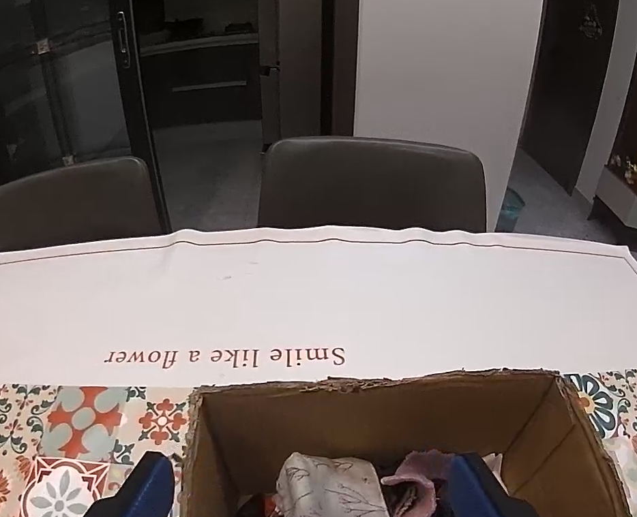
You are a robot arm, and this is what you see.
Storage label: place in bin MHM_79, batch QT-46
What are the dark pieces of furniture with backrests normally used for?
They are normally used for sitting on.
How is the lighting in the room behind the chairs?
Fairly dim
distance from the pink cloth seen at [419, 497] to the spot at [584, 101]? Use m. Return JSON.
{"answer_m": 3.13}
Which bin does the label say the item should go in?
The label says the item should go in bin MHM_79.
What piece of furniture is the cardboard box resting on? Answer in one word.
Table
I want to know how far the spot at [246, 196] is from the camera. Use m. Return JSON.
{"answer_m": 2.27}
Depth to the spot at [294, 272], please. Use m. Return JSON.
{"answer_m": 0.56}
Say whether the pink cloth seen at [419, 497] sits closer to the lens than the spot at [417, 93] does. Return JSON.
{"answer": true}
